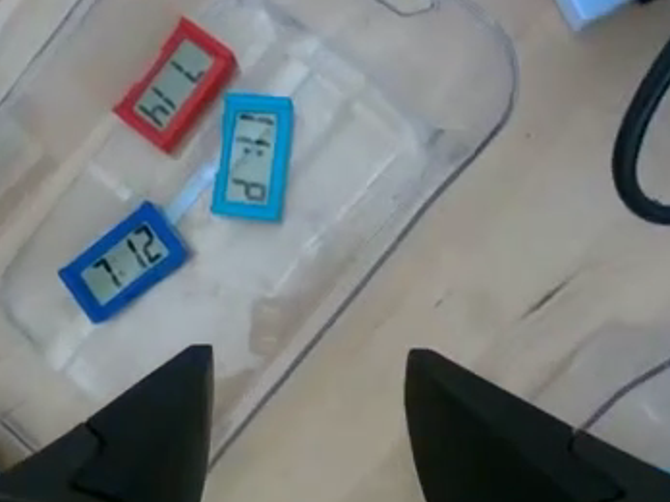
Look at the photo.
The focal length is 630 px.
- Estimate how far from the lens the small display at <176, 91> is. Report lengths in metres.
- It's 0.326 metres away.
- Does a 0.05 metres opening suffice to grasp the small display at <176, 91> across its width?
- Yes.
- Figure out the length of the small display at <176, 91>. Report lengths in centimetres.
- It comes to about 6.2 centimetres.
